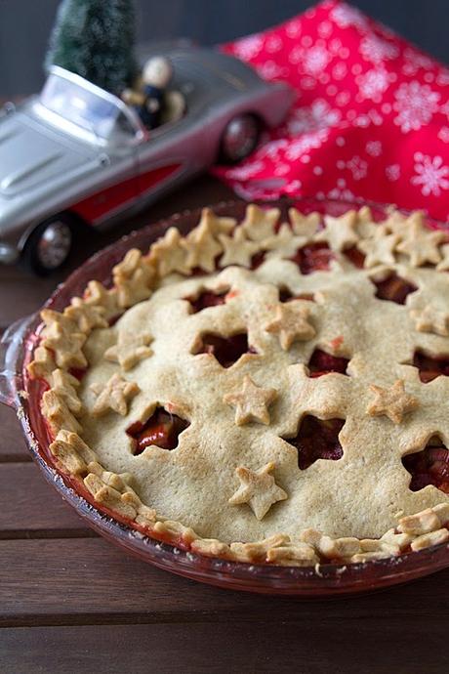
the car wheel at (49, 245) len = 1.6 inches
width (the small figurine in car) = 1.0 inches
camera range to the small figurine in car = 37.1 inches
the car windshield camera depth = 37.0 inches
